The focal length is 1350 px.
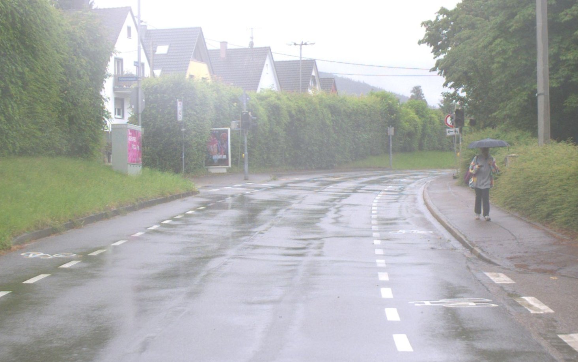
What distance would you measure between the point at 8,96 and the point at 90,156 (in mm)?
8428

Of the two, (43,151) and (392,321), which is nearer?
(392,321)

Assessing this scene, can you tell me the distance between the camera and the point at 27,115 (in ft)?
110

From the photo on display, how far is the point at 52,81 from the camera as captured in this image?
36.4 metres

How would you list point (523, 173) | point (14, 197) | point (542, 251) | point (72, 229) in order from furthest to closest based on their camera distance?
point (523, 173)
point (14, 197)
point (72, 229)
point (542, 251)

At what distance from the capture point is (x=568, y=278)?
17138 mm

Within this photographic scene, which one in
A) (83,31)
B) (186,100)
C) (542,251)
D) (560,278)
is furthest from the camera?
(186,100)

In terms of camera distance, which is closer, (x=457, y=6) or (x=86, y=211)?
(x=86, y=211)

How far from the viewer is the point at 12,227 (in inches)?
818

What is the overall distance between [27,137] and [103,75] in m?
9.67

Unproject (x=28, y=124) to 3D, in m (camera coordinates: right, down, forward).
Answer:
(-6.62, -1.43, 34.27)

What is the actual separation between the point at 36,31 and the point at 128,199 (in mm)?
5471

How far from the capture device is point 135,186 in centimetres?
3431

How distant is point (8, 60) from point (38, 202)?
6929 mm

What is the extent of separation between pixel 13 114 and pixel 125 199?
3.76 meters

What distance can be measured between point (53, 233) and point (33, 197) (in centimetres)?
351

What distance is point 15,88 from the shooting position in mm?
32792

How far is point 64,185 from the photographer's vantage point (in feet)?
101

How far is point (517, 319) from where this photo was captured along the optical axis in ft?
42.1

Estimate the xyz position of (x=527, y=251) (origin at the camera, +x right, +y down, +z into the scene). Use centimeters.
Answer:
(355, 104, 2014)

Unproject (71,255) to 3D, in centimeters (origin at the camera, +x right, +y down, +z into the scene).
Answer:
(-317, 108, 1971)

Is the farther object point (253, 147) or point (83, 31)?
point (253, 147)

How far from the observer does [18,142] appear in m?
33.5
